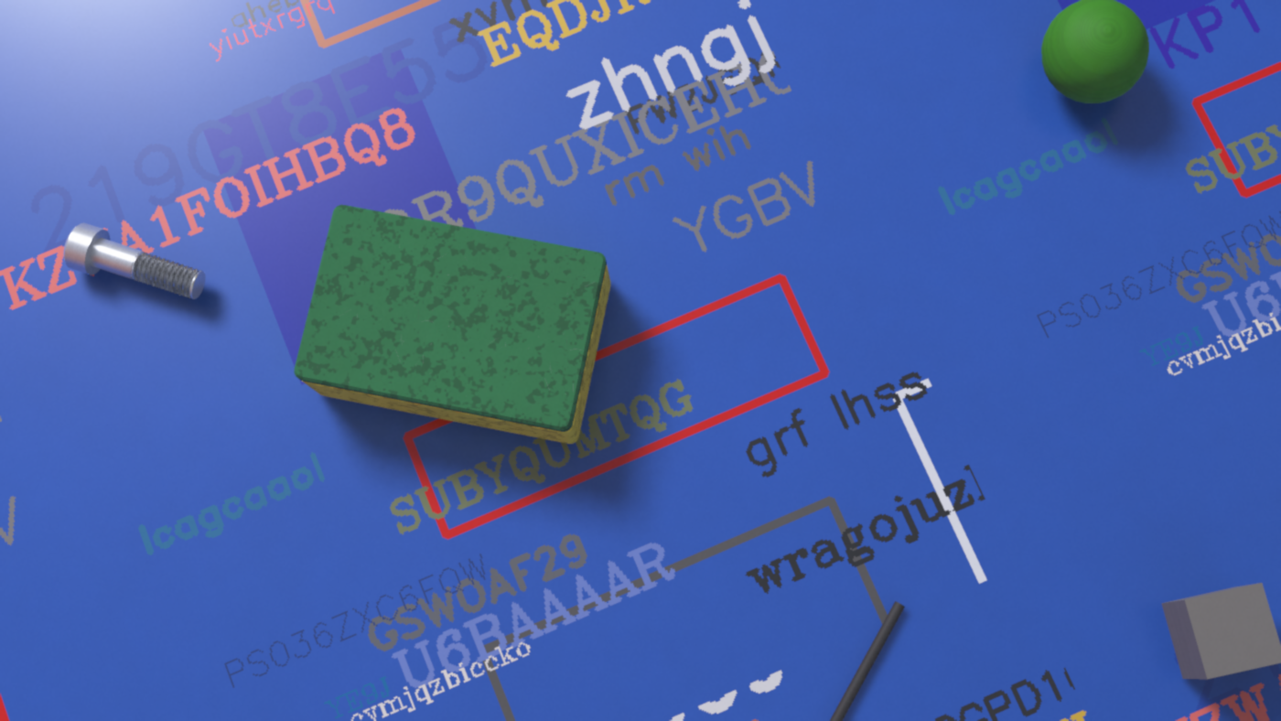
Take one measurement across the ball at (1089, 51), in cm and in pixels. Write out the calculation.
Actual span ≈ 3.9 cm
Edges: (1041, 51), (1148, 51)
Span in pixels = 1148 − 1041 = 107 px
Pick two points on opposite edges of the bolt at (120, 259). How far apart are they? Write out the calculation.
Actual span ≈ 5.5 cm
Edges: (66, 242), (203, 285)
Span in pixels = √((203 − 66)² + (285 − 242)²) = 144 px
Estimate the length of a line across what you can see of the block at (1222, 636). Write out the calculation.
Actual span ≈ 2.8 cm
Edges: (1213, 592), (1231, 673)
Span in pixels = √((1231 − 1213)² + (673 − 592)²) = 83 px
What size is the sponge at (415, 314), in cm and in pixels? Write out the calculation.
Actual span ≈ 10.6 cm
Edges: (312, 294), (596, 350)
Span in pixels = √((596 − 312)² + (350 − 294)²) = 289 px
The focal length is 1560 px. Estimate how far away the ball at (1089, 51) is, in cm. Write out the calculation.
Distance = focal length × actual span / span in pixels = 1560 × 3.9 / 107 = 56.9 cm
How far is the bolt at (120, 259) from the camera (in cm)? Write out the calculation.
Distance = focal length × actual span / span in pixels = 1560 × 5.5 / 144 = 59.6 cm
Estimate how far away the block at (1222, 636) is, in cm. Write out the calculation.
Distance = focal length × actual span / span in pixels = 1560 × 2.8 / 83 = 52.6 cm
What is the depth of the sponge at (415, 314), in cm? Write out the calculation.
Distance = focal length × actual span / span in pixels = 1560 × 10.6 / 289 = 57.2 cm
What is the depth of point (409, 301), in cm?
57.1
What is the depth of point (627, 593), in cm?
58.4
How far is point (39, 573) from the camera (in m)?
0.593
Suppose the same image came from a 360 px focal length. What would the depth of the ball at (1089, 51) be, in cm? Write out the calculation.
Distance = focal length × actual span / span in pixels = 360 × 3.9 / 107 = 13.1 cm
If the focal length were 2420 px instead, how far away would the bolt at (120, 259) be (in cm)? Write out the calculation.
Distance = focal length × actual span / span in pixels = 2420 × 5.5 / 144 = 92.4 cm
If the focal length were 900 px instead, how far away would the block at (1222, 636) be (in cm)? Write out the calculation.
Distance = focal length × actual span / span in pixels = 900 × 2.8 / 83 = 30.4 cm
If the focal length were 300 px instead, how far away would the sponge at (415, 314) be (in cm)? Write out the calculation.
Distance = focal length × actual span / span in pixels = 300 × 10.6 / 289 = 11.0 cm
